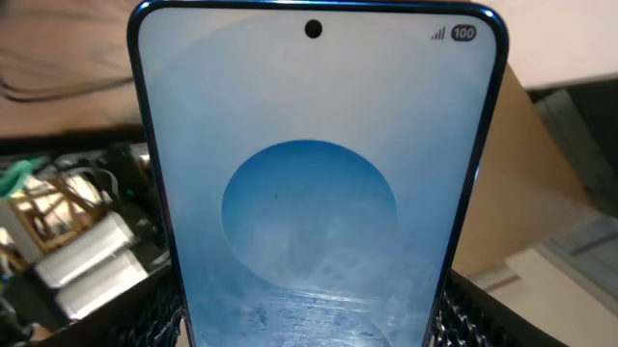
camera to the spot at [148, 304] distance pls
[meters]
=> Roughly 0.076 m
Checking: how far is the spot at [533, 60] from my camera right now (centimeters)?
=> Roughly 74.2 cm
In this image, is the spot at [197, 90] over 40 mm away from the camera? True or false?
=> True
